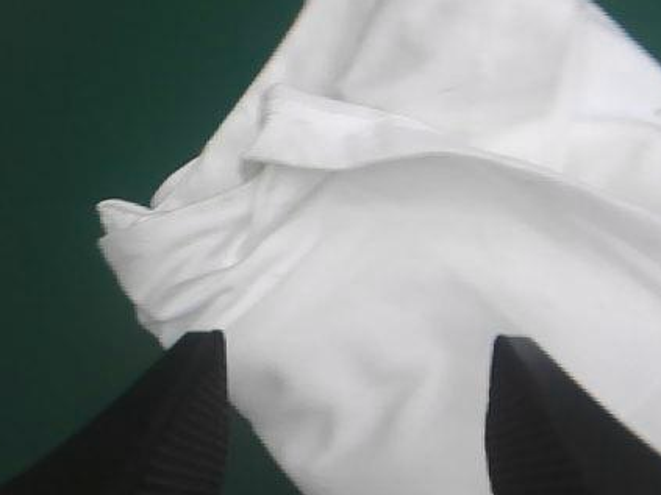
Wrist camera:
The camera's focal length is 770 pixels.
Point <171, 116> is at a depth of 341 millimeters.
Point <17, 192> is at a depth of 372 millimeters.
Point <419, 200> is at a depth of 267 millimeters.
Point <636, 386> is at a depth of 230 millimeters.
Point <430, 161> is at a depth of 261 millimeters.
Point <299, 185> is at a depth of 286 millimeters.
